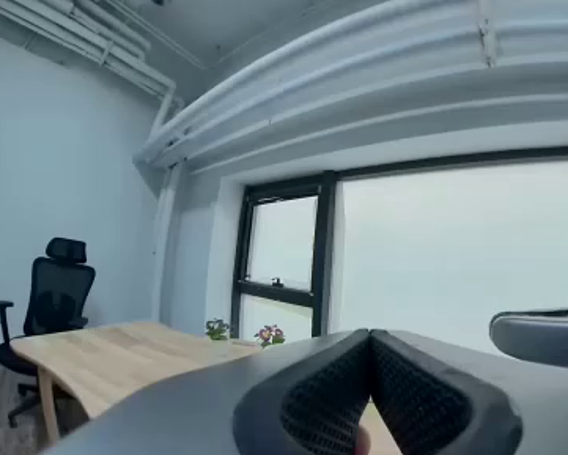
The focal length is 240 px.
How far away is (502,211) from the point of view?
0.877 meters

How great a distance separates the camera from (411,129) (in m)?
0.996

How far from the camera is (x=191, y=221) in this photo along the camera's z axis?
7.919 feet

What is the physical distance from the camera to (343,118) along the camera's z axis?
1.293m

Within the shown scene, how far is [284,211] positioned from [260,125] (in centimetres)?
72.0

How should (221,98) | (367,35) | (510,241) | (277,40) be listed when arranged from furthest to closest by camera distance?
(277,40) > (221,98) > (510,241) > (367,35)

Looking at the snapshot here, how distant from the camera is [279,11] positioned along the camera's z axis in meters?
1.792

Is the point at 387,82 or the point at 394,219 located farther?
the point at 394,219

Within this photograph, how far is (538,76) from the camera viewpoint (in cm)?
53.9

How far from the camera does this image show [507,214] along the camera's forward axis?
858 millimetres

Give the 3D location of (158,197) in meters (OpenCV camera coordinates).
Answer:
(-1.465, -0.326, 2.775)

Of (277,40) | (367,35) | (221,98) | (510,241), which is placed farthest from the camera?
(277,40)

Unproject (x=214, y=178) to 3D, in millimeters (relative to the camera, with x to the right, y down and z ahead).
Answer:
(-643, -437, 2231)

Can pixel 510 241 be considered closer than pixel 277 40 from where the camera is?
Yes

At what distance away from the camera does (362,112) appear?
120.5 cm

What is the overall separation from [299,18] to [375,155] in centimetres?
160.4

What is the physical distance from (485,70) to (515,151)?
0.486m

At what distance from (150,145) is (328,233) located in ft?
5.998

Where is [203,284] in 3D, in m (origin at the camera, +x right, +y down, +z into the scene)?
(-0.682, 0.468, 2.049)

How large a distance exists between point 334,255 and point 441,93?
117.8cm

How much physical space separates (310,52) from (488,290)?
56.40 inches

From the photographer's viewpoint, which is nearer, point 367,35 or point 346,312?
point 367,35

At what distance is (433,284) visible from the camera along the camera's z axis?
1.104 meters
